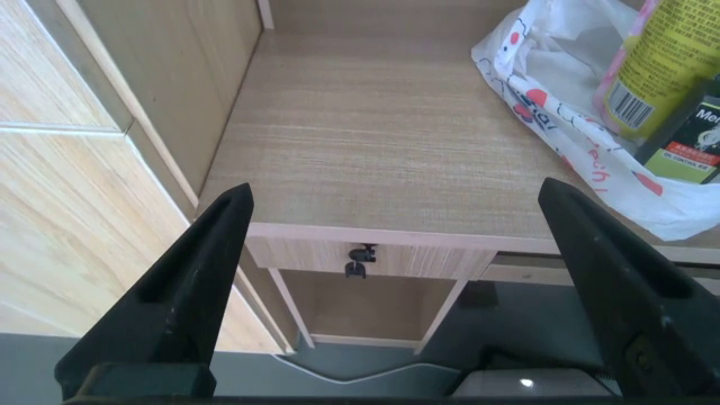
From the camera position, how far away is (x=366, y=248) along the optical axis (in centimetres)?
39.9

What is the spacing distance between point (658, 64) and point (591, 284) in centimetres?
39.6

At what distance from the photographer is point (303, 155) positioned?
0.41 m

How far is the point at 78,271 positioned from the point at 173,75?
0.36m

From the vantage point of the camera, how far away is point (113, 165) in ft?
0.97

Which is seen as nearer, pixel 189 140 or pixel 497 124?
pixel 189 140

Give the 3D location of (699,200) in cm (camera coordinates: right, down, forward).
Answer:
(28.3, -0.7, 30.3)

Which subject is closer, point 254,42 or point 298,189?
point 298,189

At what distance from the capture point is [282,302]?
0.77m

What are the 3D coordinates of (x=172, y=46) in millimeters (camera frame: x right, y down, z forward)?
(-160, -138, 306)

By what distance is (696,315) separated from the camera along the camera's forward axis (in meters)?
0.07

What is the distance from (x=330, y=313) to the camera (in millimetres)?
912

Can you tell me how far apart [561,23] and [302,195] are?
43.2cm

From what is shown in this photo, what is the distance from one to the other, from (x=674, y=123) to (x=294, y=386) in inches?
36.54

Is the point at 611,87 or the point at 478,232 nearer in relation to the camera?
the point at 478,232

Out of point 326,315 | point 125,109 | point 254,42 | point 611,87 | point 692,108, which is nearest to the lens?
point 125,109

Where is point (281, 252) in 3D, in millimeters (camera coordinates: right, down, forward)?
(-97, 53, 445)

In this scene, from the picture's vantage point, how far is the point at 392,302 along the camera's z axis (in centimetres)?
93.3

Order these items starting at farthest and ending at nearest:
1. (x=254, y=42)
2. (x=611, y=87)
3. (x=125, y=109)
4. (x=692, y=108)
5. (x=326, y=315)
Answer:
(x=326, y=315), (x=254, y=42), (x=611, y=87), (x=692, y=108), (x=125, y=109)

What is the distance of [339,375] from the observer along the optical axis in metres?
0.95

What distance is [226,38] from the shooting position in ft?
1.37
